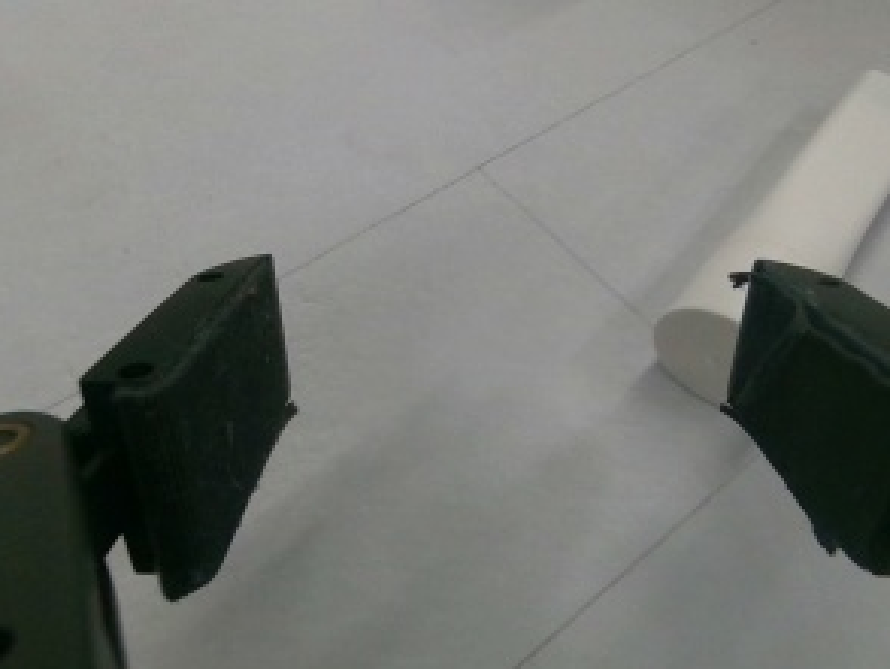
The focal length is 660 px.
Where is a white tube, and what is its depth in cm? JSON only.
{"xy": [803, 231], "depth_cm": 12.5}
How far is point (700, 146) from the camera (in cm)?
16.7
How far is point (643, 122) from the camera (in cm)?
17.2
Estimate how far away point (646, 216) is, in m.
0.16
